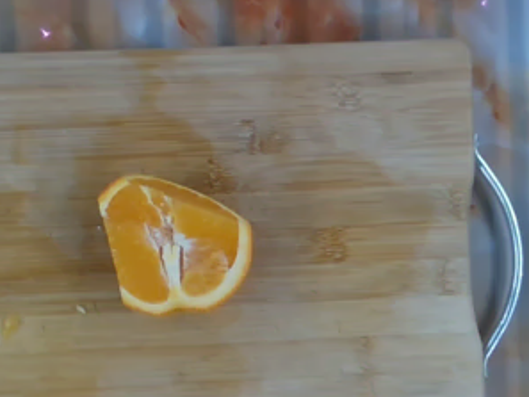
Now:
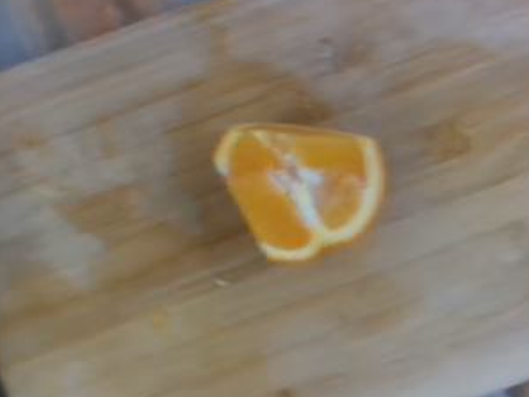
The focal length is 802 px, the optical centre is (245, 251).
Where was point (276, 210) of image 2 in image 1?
[144, 262]
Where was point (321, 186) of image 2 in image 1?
[191, 253]
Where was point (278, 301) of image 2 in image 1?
[129, 343]
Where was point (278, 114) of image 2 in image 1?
[183, 174]
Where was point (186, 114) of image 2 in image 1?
[99, 147]
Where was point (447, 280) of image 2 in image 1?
[288, 372]
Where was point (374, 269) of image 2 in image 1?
[225, 341]
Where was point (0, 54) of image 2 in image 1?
out of view
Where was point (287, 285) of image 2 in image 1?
[141, 331]
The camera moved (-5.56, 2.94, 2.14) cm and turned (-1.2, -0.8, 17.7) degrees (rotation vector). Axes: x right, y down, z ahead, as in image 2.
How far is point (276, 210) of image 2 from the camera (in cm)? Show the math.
Match in image 1: (144, 262)
Lens distortion: small
Corrected for the turn = (144, 262) rotated by (1.2, 0.8, -17.7) degrees = (161, 274)
Disparity in x = 161 - 276 = -115 px
Pixels from centre = 161 - 245 = -84 px
Depth = (focal length × move right - pixels from centre × move ahead) / disparity = (802 × (-5.56) - (-84) × 2.14) / (-115) = (-4459.12 - (-179.76)) / (-115) = -4279.36 / (-115) = 37.2 cm
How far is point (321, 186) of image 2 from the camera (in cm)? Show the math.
Match in image 1: (191, 253)
Lens distortion: small
Corrected for the turn = (191, 253) rotated by (1.2, 0.8, -17.7) degrees = (203, 251)
Disparity in x = 203 - 321 = -118 px
Pixels from centre = 203 - 245 = -42 px
Depth = (focal length × move right - pixels from centre × move ahead) / disparity = (802 × (-5.56) - (-42) × 2.14) / (-118) = (-4459.12 - (-89.88)) / (-118) = -4369.24 / (-118) = 37.0 cm
